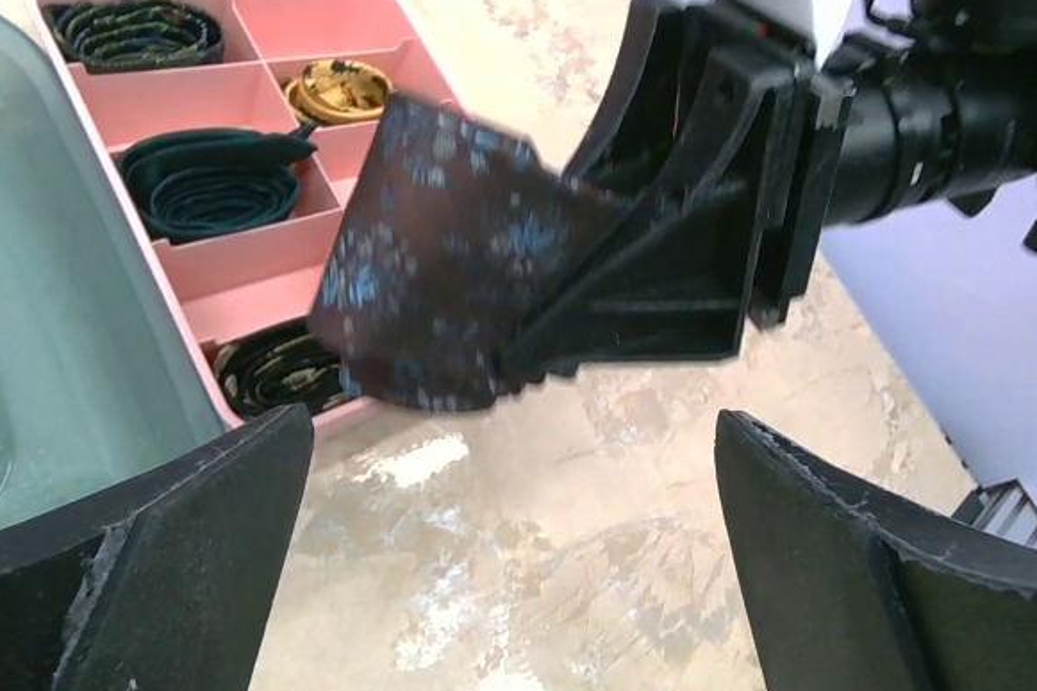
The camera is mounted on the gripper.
Prompt: Which way does the tray seen at (x=229, y=286) travel if it's shoved outward, away from the photo's middle, left or right?
Response: left

Prompt: Which side edge of the frame is the tray seen at (x=229, y=286) closest to: right or left?
Response: left

